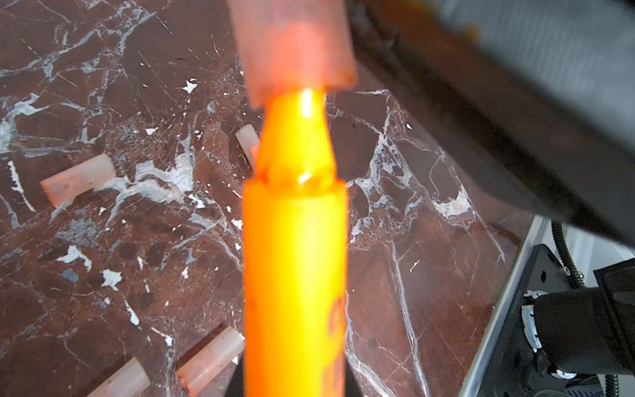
### How far are the spot at pixel column 179, row 163 and the spot at pixel column 523, row 249 from each other (cm)?
approx. 38.6 cm

### From where this photo was taken, how far away is the spot at pixel column 480, row 322 (cm)?
approx. 33.1 cm

### Straight-line distance, the spot at pixel column 50, row 321 to the spot at pixel column 474, row 393 (cm)?
approx. 30.5 cm

### Compare the depth of the spot at pixel column 523, row 249 and the spot at pixel column 26, row 78. Which is farther?
the spot at pixel column 523, row 249

### Tell me how much more distant the spot at pixel column 214, row 51 is than the spot at pixel column 179, row 163. Measure in cm.
approx. 4.9 cm

### The spot at pixel column 474, row 393 — depth (cm)?
approx. 29.8 cm

### For the log: distance between the spot at pixel column 214, row 51 and the spot at pixel column 26, row 78 (cm)?
approx. 13.7 cm

